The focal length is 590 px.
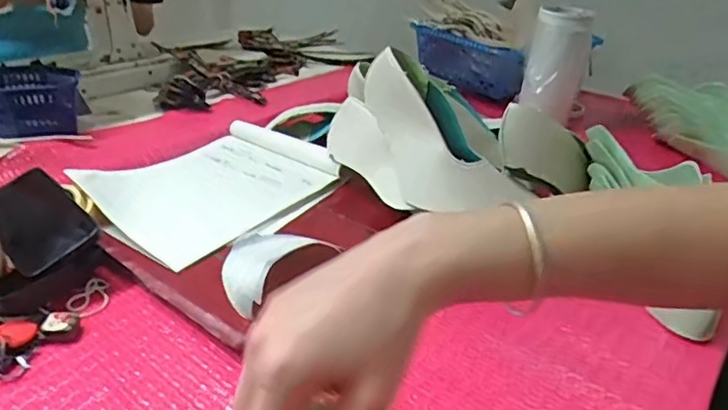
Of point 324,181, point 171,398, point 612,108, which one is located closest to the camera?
point 171,398

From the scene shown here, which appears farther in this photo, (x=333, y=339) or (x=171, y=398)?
(x=171, y=398)

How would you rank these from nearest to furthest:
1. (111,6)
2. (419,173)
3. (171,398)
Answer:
(171,398)
(419,173)
(111,6)

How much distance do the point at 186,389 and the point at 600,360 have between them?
35.1 cm

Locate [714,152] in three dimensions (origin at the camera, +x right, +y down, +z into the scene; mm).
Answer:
(487, -72, 818)

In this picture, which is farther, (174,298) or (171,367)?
(174,298)

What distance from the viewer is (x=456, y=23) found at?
113.2 centimetres

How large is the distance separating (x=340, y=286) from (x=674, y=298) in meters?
0.171

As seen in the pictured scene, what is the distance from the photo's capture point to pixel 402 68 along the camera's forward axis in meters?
0.636

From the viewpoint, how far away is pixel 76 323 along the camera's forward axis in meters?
0.507

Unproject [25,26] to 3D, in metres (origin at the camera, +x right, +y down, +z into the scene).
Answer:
(-0.685, -0.360, 1.190)

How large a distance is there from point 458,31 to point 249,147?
0.523 m

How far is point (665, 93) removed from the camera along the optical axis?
0.902 m

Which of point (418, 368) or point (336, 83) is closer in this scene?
point (418, 368)

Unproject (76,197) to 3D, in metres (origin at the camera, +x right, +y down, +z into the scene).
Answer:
(-0.300, -0.008, 0.614)

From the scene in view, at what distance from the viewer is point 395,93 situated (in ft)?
2.153

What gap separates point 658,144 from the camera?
979 mm

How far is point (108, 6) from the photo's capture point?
101.6cm

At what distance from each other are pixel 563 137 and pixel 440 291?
542mm

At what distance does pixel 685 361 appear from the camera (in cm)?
51.8

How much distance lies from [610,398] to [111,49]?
3.131 feet

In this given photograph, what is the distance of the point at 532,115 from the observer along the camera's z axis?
0.704 metres

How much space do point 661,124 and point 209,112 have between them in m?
0.720
